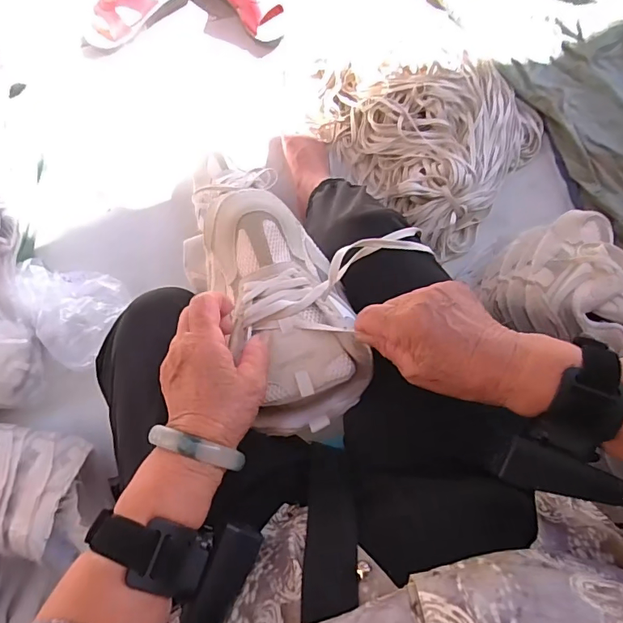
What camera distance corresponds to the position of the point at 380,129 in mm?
817

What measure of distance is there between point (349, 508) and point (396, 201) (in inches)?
25.01

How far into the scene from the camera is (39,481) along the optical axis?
1.976 ft

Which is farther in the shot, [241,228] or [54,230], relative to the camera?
[54,230]

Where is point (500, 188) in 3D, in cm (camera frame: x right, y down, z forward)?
(34.5, -22.4, 83.1)

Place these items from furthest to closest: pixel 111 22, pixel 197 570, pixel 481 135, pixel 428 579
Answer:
1. pixel 111 22
2. pixel 481 135
3. pixel 197 570
4. pixel 428 579

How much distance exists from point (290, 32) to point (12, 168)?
1.923 ft

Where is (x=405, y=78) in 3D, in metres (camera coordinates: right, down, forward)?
(0.165, -0.406, 0.794)

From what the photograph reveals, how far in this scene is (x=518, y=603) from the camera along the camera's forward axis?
0.195 meters

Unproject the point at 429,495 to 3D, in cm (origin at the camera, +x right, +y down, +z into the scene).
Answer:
(7.7, 12.0, 29.8)

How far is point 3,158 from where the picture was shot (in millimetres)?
815

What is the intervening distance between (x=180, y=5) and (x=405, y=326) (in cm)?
95.9

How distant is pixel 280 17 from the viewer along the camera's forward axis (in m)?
0.903

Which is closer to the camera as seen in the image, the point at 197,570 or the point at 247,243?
the point at 197,570

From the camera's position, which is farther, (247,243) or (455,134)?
(455,134)

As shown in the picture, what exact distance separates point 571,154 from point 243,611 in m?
0.918

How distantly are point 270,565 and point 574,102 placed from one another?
0.974 metres

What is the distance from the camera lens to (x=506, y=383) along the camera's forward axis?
0.285 m

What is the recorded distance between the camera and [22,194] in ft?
2.685

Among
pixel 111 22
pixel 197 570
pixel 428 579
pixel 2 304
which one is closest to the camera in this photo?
pixel 428 579

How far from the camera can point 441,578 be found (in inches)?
7.96

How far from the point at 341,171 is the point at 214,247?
0.506 meters

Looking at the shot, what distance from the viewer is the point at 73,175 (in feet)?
2.816
